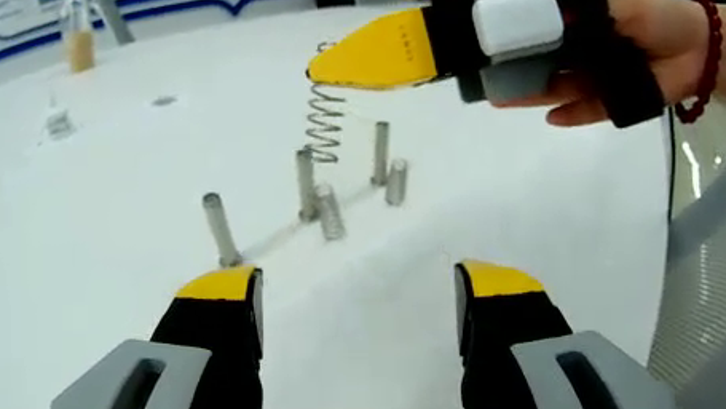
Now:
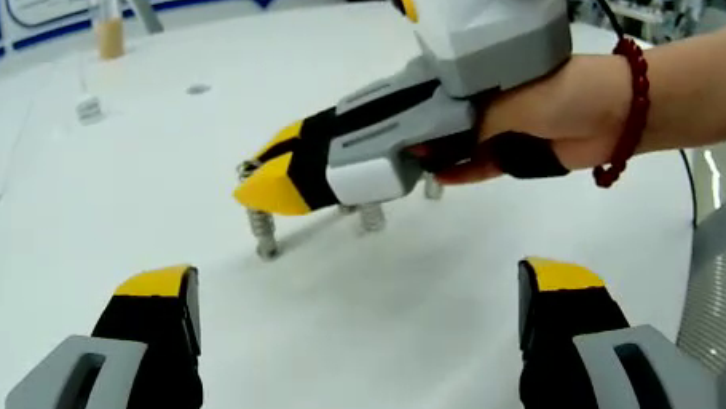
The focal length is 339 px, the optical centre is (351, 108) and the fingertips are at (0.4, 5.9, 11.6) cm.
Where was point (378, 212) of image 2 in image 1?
[338, 222]
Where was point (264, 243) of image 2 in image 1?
[226, 256]
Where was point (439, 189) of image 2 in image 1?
[401, 195]
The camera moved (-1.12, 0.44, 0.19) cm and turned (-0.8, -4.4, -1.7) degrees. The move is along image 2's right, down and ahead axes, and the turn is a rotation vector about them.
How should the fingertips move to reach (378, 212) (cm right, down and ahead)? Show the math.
Match in image 1: (338, 222)
Lens distortion: too large to triangulate
Estimated depth ≈ 23.6 cm
Right of the camera ≈ 2.0 cm
Down from the camera ≈ 7.4 cm
From the fingertips = (right, down, depth) - fingertips = (2.0, 7.4, 23.6) - (0.4, 5.9, 11.6) = (1.6, 1.5, 12.0) cm
Is that point where the fingertips would close? no
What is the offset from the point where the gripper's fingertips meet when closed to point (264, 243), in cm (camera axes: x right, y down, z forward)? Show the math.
Match in image 1: (226, 256)
Lens distortion: too large to triangulate
Estimated depth ≈ 20.1 cm
Right of the camera ≈ -5.6 cm
Down from the camera ≈ 8.7 cm
From the fingertips = (right, down, depth) - fingertips = (-5.6, 8.7, 20.1) - (0.4, 5.9, 11.6) = (-6.0, 2.8, 8.5) cm
Is that point where the fingertips would close? no
